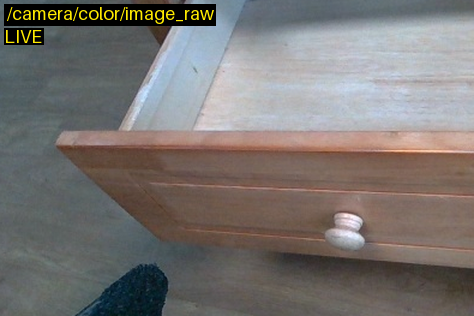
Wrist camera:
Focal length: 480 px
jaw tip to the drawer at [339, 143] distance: 0.159m
